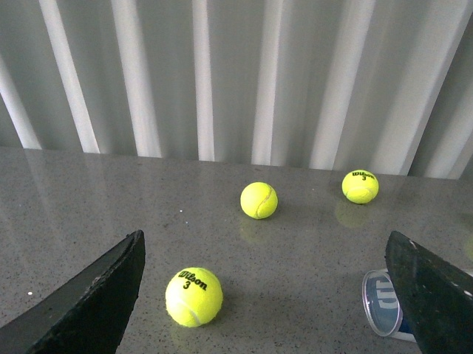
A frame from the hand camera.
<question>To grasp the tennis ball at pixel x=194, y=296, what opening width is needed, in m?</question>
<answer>0.066m.</answer>
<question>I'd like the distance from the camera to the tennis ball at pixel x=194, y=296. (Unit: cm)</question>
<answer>33.0cm.</answer>
